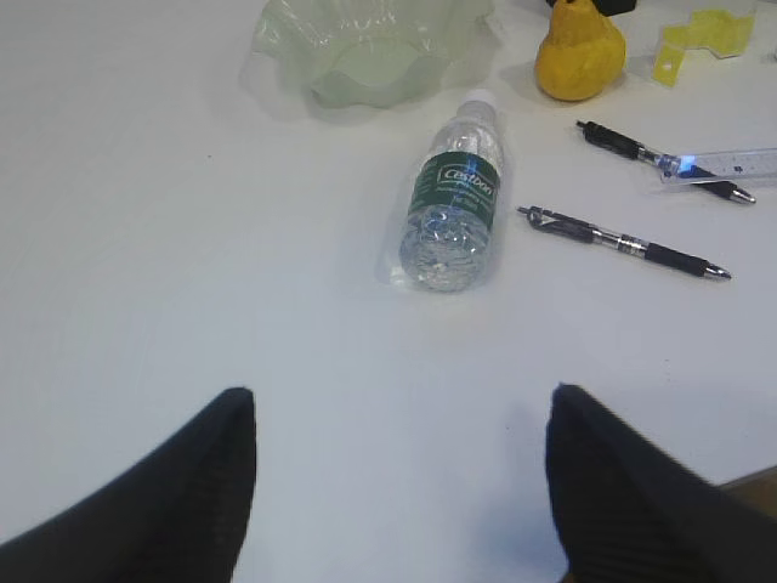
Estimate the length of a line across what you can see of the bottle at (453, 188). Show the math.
True size ≈ 5.5 cm
Edges: (417, 181), (495, 198)
Apparent size = sqrt((495 - 417)^2 + (198 - 181)^2) = 80 px
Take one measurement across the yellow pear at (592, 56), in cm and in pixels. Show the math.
True size ≈ 6.9 cm
Edges: (544, 39), (621, 66)
Apparent size = sqrt((621 - 544)^2 + (66 - 39)^2) = 82 px
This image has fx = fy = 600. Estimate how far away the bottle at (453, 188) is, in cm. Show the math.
Distance from the camera = focal length * true size / apparent size = 600 * 5.5 / 80 = 41.2 cm
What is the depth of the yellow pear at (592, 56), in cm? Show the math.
Distance from the camera = focal length * true size / apparent size = 600 * 6.9 / 82 = 50.5 cm
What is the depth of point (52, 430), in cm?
38.5
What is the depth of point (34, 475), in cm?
36.7
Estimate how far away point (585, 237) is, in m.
0.43
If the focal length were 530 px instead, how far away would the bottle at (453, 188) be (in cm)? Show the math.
Distance from the camera = focal length * true size / apparent size = 530 * 5.5 / 80 = 36.4 cm
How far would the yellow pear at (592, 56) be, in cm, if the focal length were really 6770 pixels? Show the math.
Distance from the camera = focal length * true size / apparent size = 6770 * 6.9 / 82 = 569.7 cm
